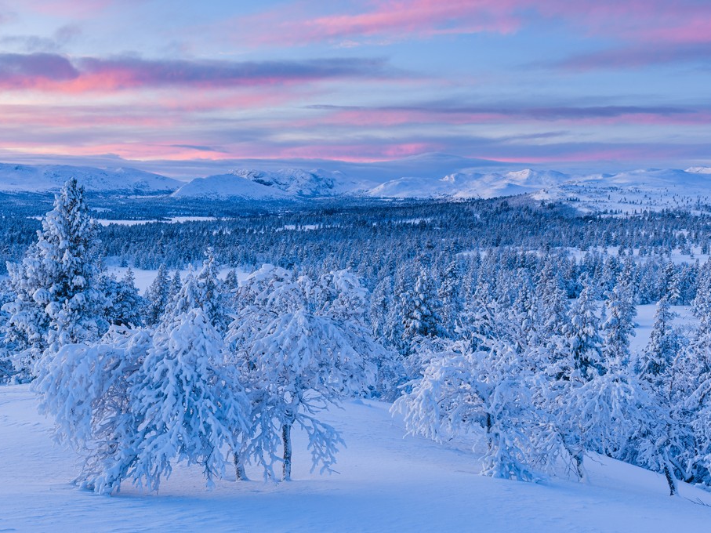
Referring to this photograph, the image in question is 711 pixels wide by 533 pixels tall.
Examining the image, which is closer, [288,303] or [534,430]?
[288,303]

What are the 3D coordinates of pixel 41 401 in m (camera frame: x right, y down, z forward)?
(-7.56, 3.27, 12.51)

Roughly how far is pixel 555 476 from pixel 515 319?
72.8ft

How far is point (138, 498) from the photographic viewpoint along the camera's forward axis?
12.5 meters

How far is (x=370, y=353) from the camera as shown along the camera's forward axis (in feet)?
51.6

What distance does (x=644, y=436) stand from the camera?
941 inches

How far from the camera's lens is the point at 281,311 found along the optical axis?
15.3 metres

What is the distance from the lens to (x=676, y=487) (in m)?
25.2

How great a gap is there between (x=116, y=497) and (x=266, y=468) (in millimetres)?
3763

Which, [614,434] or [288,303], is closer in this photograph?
[288,303]

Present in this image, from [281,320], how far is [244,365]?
1.80 meters

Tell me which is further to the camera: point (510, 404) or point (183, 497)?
point (510, 404)

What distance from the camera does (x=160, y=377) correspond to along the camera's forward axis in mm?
12424

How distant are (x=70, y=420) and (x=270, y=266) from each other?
6223mm

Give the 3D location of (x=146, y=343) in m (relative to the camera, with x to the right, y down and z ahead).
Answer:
(-5.29, 1.96, 13.35)

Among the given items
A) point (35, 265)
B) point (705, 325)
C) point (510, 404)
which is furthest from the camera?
point (705, 325)

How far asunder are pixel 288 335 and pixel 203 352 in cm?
239

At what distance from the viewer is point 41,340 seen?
30.4 metres

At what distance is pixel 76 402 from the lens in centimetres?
1229

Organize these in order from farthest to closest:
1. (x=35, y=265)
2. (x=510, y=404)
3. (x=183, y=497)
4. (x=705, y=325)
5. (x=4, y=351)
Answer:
(x=705, y=325)
(x=4, y=351)
(x=35, y=265)
(x=510, y=404)
(x=183, y=497)

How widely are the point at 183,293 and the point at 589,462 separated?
2664cm

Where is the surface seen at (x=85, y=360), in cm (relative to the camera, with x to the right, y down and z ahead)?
(-635, 221, 1226)

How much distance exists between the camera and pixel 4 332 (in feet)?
137
